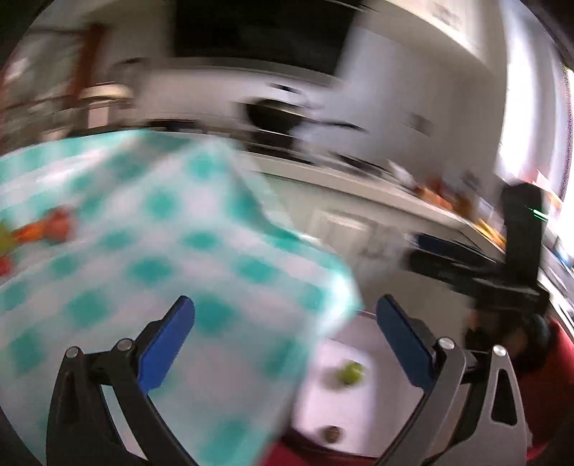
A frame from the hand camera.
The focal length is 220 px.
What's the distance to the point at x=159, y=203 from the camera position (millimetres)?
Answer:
368mm.
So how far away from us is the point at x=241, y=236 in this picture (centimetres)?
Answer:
The point at x=241, y=236 sits about 41.0cm away.
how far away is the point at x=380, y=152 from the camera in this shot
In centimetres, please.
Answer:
105.4cm, roughly.
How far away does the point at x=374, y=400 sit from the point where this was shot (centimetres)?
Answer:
Roughly 36.1cm.
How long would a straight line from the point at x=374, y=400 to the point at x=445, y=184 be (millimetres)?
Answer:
969mm or so.
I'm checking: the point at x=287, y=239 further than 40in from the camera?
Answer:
no
